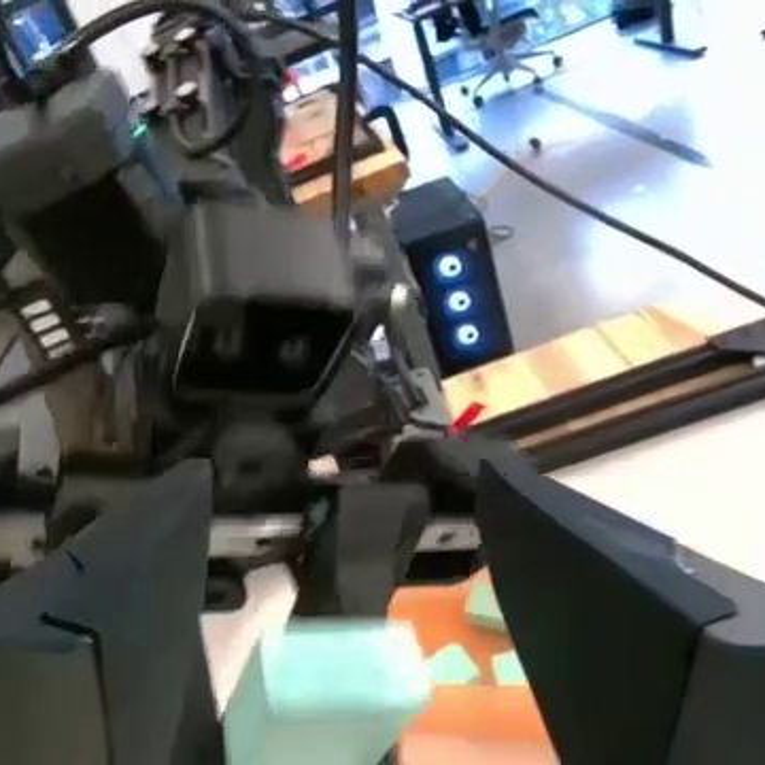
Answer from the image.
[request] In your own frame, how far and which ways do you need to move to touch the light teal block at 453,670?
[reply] Right by 9.1 cm; down by 27.7 cm; forward by 25.5 cm.
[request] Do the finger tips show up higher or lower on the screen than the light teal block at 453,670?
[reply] Higher.
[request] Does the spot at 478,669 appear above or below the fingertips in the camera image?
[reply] Below.
